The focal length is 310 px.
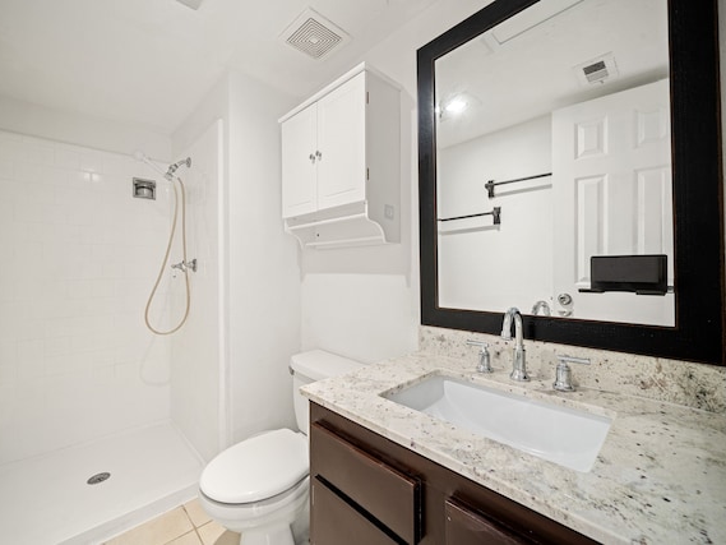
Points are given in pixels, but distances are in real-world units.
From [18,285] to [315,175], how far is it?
6.98 ft

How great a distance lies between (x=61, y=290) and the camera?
6.79 ft

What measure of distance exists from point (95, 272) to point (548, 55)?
290 cm

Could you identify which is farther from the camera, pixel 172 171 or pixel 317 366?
pixel 172 171

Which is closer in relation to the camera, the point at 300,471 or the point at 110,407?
the point at 300,471

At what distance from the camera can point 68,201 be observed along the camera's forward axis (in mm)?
2089

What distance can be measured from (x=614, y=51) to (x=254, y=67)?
5.20 feet

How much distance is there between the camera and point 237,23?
1385mm

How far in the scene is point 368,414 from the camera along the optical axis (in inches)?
30.5

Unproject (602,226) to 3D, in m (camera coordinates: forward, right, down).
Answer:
(0.93, 0.69, -0.13)

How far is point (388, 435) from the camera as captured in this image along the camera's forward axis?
711mm

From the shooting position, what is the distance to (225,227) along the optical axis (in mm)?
1678

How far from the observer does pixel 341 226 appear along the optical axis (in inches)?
63.7

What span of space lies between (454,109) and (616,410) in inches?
44.5

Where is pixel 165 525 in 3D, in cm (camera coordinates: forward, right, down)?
(152, -100, 127)

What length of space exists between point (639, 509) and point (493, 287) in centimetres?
74

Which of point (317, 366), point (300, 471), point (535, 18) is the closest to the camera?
point (535, 18)

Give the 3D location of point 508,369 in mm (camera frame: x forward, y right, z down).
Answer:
(1076, 489, 329)

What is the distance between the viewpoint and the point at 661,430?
2.28ft

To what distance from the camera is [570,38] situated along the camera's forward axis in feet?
3.28

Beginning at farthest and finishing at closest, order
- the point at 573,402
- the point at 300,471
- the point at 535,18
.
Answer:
the point at 300,471 > the point at 535,18 > the point at 573,402

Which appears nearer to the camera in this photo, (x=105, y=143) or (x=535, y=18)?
(x=535, y=18)

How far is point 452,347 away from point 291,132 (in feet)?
4.33
